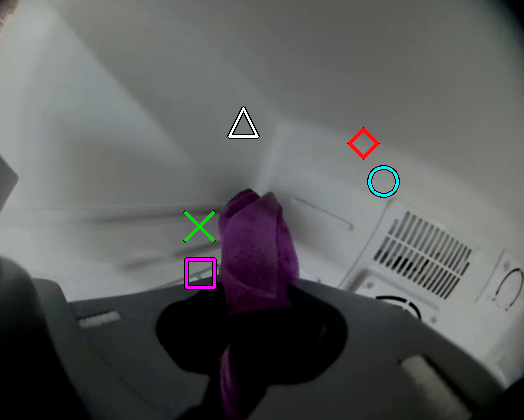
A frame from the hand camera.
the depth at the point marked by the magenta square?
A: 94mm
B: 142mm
B
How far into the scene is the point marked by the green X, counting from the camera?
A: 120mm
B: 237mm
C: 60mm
A
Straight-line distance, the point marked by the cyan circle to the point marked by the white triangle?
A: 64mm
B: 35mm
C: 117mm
C
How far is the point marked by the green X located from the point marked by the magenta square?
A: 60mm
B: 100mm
A
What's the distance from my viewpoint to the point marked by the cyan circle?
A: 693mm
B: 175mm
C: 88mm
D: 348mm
C
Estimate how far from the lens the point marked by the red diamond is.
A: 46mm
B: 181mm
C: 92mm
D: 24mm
C
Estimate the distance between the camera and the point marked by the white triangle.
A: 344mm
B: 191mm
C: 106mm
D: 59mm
C
